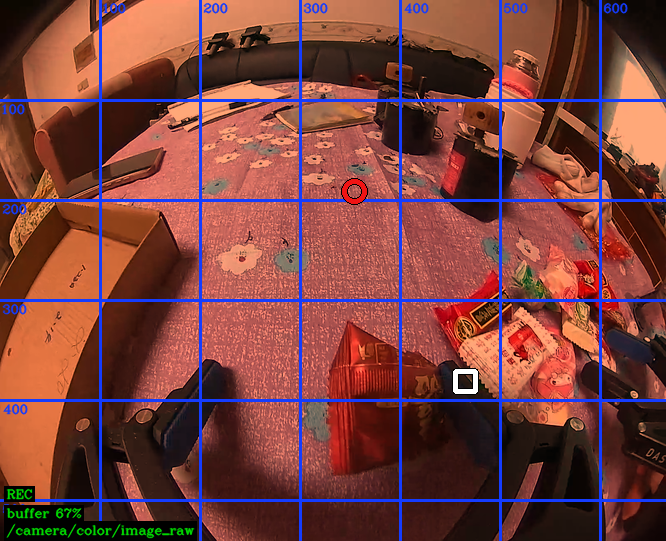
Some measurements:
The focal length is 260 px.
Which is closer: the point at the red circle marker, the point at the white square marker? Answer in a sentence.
Of the point at the red circle marker and the point at the white square marker, the one in front from the camera's view is the point at the white square marker.
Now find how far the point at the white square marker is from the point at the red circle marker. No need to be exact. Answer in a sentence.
Between the point at the red circle marker and the point at the white square marker, the distance is 15 cm.
